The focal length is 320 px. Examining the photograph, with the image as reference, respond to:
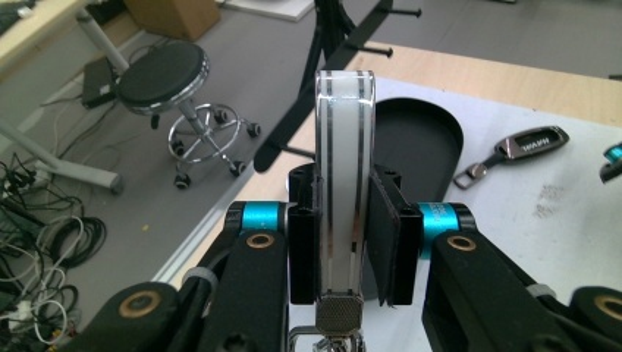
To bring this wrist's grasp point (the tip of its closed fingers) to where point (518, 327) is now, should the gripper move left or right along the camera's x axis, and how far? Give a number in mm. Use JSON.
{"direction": "right", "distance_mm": 23}

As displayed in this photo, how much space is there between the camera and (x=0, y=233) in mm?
1227

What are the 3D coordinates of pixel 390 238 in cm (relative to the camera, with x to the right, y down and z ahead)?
(2.0, 1.5, 7.9)

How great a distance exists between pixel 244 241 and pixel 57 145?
2043 millimetres

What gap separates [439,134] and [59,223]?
1532mm

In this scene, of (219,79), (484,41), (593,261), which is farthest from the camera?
(219,79)

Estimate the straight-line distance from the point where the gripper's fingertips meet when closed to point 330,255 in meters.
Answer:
0.024

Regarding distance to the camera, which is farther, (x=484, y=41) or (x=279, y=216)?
(x=484, y=41)

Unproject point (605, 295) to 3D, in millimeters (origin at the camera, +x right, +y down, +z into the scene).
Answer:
(55, 22, 60)

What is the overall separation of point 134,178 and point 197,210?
0.397 m

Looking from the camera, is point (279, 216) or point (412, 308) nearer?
point (279, 216)

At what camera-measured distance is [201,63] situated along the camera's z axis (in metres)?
1.034

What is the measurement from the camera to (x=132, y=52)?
2.084m

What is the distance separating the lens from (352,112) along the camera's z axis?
0.295 feet

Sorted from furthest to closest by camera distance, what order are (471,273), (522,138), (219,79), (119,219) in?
(219,79)
(119,219)
(522,138)
(471,273)

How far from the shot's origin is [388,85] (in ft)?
1.772

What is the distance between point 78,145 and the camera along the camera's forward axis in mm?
1608

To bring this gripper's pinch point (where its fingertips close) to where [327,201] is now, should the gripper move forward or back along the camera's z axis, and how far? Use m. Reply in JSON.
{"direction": "back", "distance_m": 0.020}

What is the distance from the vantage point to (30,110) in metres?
1.358

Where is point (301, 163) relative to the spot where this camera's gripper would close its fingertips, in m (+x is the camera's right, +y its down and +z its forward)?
(-0.025, -0.027, 0.377)

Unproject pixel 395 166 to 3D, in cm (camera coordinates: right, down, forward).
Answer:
(11.5, -1.3, 43.5)

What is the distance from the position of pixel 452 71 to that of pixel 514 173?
228 mm

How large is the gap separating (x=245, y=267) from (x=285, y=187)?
40.8 cm

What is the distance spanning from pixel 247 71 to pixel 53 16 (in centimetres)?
84.5

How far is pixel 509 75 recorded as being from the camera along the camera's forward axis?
0.511 m

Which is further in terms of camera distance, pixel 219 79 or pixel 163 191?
pixel 219 79

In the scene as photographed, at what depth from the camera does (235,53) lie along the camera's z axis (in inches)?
71.05
